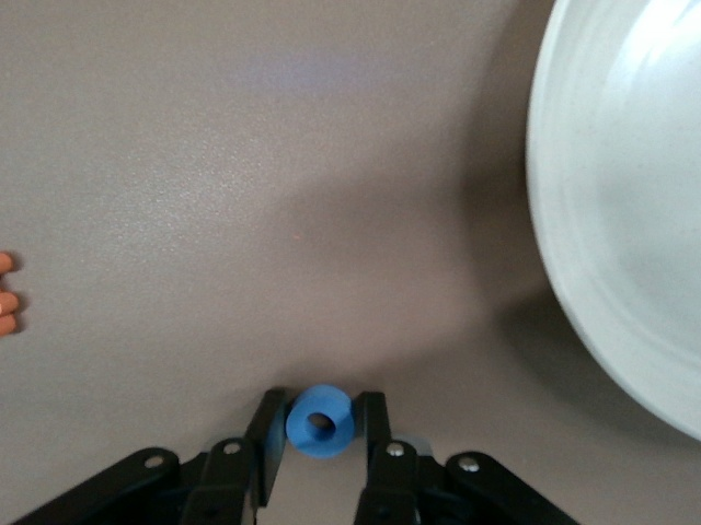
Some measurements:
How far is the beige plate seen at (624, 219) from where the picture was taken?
135 mm
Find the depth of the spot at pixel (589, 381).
149 mm
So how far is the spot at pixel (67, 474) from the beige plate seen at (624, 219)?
224 mm
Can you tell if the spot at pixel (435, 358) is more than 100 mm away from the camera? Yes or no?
Yes
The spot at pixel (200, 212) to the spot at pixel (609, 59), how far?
138 mm
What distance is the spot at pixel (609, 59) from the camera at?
125 mm
